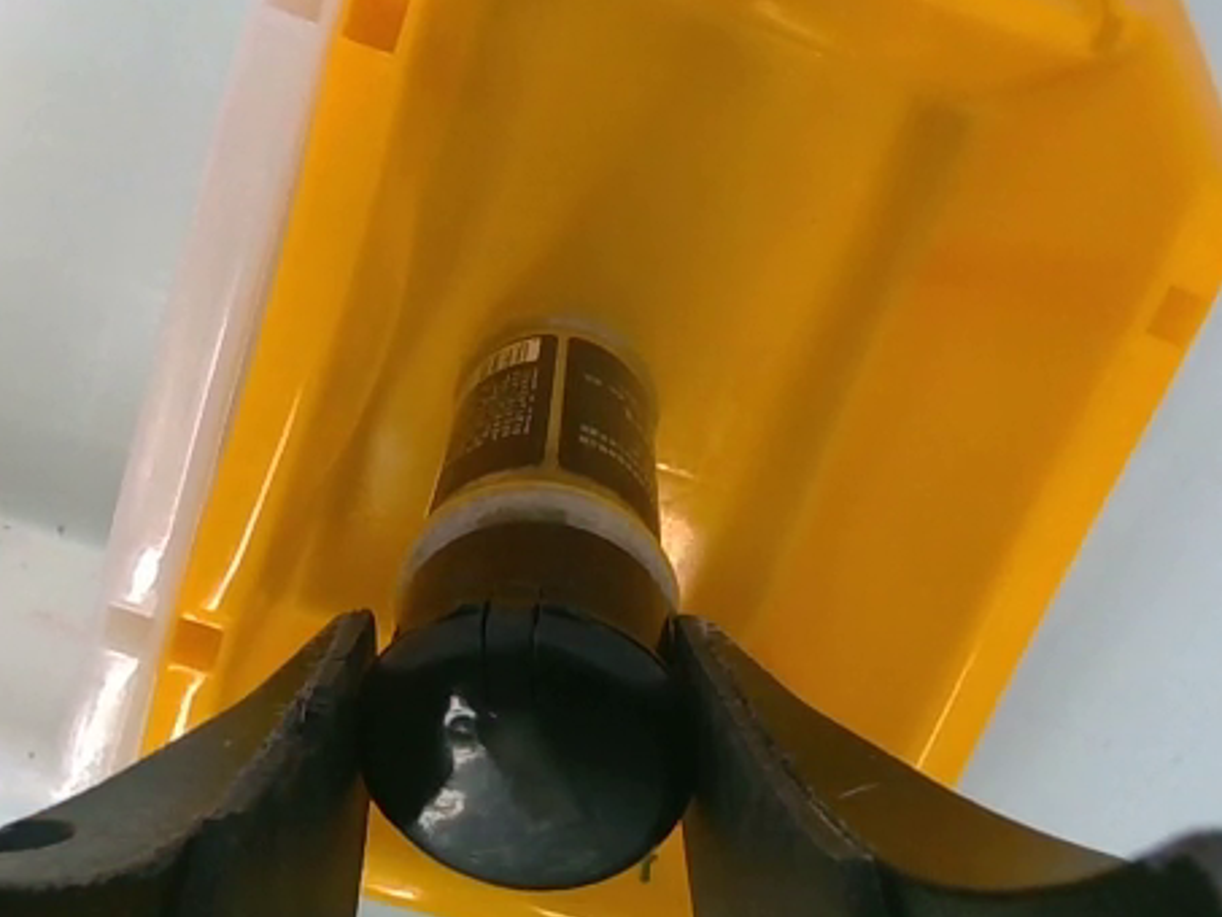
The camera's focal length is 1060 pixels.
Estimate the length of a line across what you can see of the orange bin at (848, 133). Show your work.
True size ≈ 12.3 cm
Opposite edges: (286, 239), (1119, 468)
Apparent size = √((1119 − 286)² + (468 − 239)²) = 864 px
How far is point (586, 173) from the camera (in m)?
0.21
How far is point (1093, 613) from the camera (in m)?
0.24
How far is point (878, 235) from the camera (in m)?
0.21
